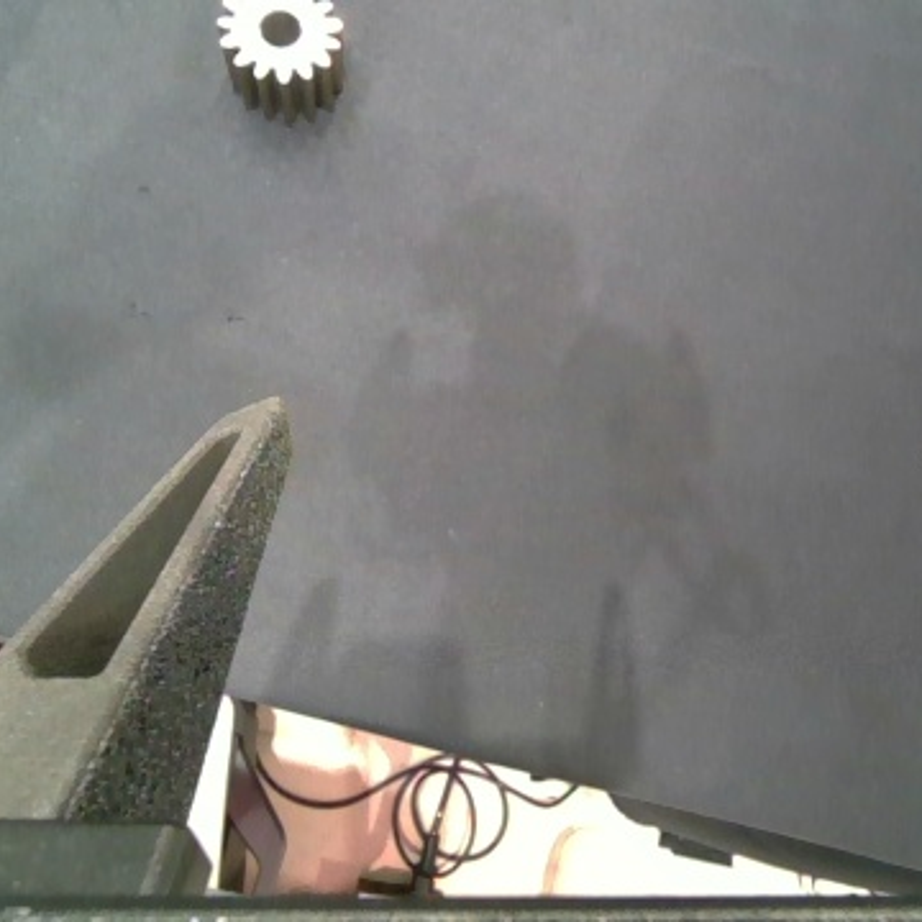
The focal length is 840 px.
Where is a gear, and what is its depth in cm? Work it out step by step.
Pixel: (285, 75)
Endpoints: (226, 61), (341, 61)
Span in pixels = 341 - 226 = 115 px
Physical span ~ 4.0 cm
Depth = focal length * physical span / span in pixels = 840 * 4.0 / 115 = 29.2 cm
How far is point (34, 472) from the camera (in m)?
0.28
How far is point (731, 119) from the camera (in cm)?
35.1
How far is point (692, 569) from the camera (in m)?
0.32
